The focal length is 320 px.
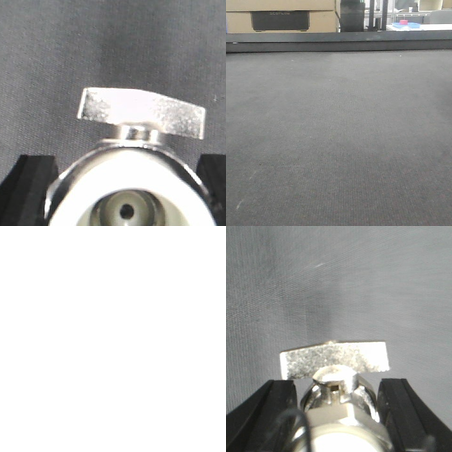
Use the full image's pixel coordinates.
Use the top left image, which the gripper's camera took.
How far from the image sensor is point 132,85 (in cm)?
26.0

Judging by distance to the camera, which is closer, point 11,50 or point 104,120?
point 104,120

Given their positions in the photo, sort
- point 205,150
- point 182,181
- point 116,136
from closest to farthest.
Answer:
point 182,181
point 116,136
point 205,150

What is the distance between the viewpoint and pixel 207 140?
0.841 ft

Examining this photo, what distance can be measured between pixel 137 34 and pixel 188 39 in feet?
0.139

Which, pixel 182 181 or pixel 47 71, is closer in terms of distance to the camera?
pixel 182 181

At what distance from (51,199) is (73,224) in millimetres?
13

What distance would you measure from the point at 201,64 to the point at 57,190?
0.193m

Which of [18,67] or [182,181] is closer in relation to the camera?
[182,181]

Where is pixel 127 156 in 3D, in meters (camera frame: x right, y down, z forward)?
(0.004, 0.013, 0.100)

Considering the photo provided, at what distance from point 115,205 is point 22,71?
0.172 meters

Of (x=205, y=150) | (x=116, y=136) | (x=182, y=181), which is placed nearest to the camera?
(x=182, y=181)

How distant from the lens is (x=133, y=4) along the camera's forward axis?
264 mm

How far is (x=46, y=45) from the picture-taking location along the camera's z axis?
0.261 m

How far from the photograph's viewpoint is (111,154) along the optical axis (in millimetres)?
102

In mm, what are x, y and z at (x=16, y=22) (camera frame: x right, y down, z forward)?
(-79, -74, 261)

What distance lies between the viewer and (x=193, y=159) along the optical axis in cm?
25.4

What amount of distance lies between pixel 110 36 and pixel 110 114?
6.22 inches

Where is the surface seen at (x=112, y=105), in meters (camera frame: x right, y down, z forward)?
(0.000, -0.003, 0.118)

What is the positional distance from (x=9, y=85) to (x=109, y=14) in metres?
0.100

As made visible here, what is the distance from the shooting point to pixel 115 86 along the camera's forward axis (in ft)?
0.853

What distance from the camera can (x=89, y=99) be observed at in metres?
0.121

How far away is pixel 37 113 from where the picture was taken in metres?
0.259
